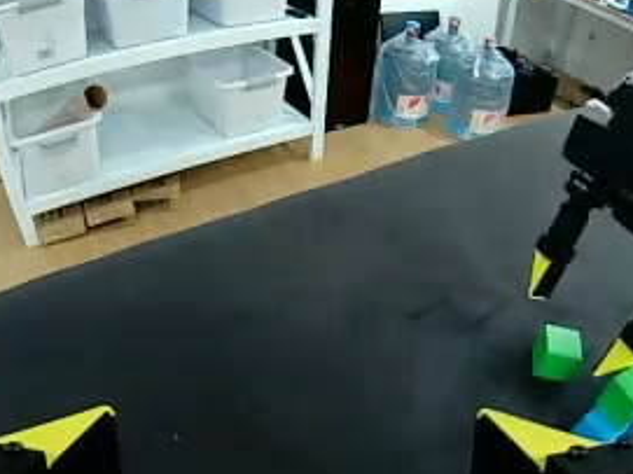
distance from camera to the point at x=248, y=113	66 inches
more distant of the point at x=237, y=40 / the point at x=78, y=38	the point at x=237, y=40
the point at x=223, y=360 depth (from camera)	13 inches
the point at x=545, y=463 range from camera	3 inches
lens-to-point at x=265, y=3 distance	57 inches
